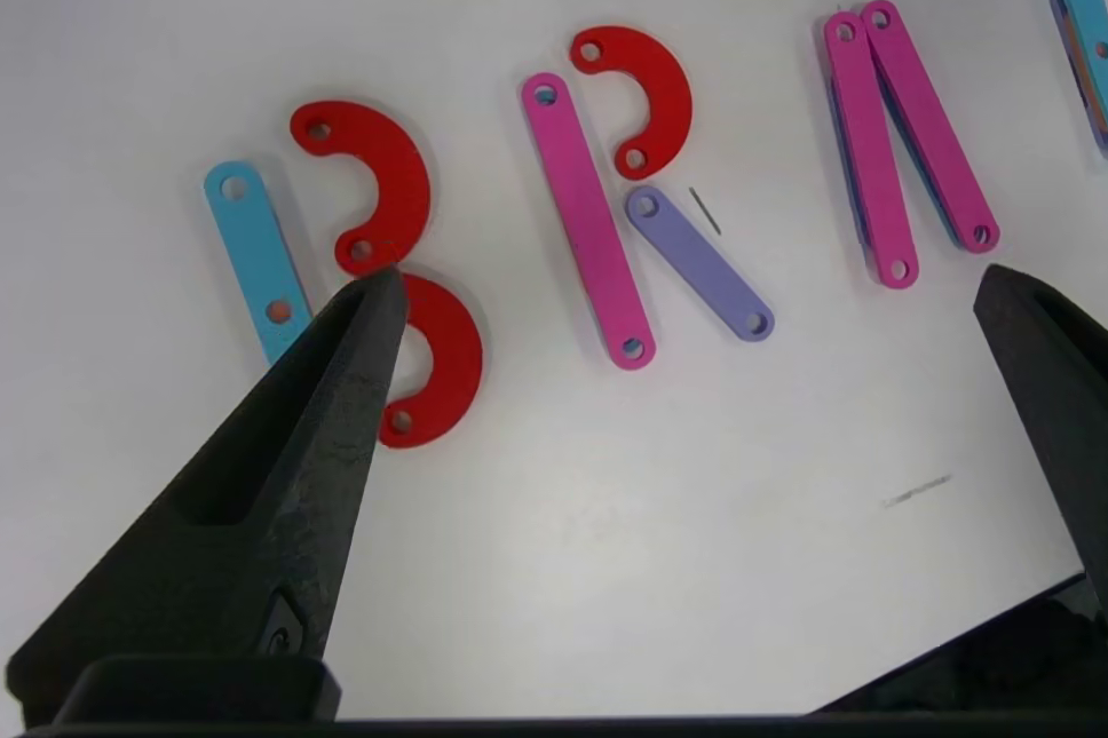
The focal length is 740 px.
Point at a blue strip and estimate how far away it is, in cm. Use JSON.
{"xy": [242, 209], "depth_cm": 28.1}
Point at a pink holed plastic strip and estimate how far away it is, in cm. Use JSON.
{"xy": [899, 61], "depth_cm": 34.5}
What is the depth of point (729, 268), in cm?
33.1
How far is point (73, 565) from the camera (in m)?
0.28
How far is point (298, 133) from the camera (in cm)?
28.9
